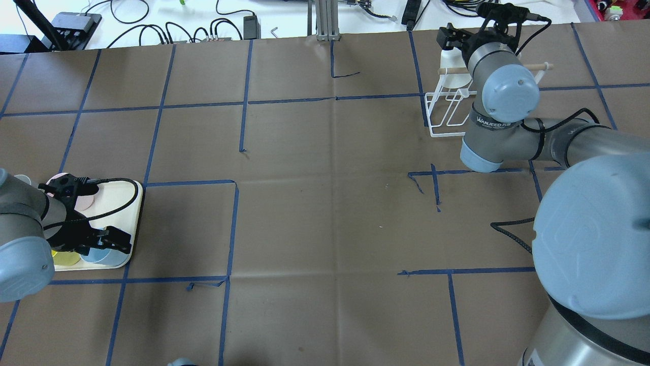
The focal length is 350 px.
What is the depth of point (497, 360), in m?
0.703
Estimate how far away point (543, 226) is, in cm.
30.9
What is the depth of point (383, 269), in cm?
78.7
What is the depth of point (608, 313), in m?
0.251
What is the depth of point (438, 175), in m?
0.872
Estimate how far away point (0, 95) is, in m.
1.059
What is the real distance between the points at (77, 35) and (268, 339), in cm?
121.8
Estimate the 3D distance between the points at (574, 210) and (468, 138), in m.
0.369
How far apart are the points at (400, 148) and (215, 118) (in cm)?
51.1
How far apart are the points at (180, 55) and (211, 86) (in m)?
0.167
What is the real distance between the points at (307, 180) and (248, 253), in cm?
22.7
